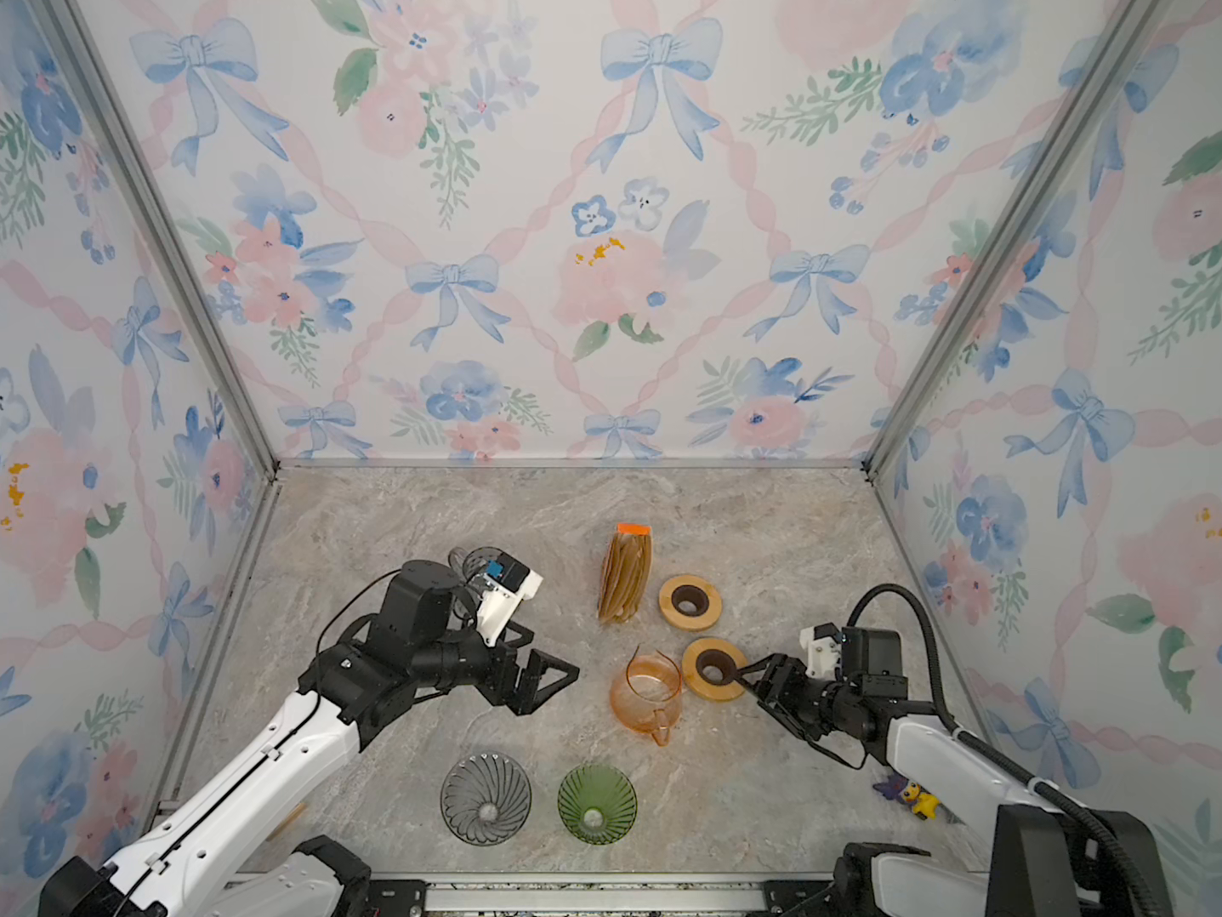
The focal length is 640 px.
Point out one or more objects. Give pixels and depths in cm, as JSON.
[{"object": "green glass dripper", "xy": [596, 805], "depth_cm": 82.7}, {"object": "orange glass carafe", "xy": [641, 703], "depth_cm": 95.2}, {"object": "grey glass dripper", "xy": [487, 799], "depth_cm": 82.3}]
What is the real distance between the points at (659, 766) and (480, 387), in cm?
70.3
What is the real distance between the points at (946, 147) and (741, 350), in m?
0.375
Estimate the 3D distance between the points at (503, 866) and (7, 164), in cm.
95.5
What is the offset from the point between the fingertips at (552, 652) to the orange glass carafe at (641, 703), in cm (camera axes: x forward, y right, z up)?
21.5, 13.9, -11.7
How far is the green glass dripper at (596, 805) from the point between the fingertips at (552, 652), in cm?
24.1
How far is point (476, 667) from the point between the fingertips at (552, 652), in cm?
11.8
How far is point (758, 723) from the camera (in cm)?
91.6
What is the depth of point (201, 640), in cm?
104.3
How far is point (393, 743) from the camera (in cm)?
89.3
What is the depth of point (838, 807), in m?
0.842
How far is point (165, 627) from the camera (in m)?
0.939
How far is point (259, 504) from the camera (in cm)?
124.0
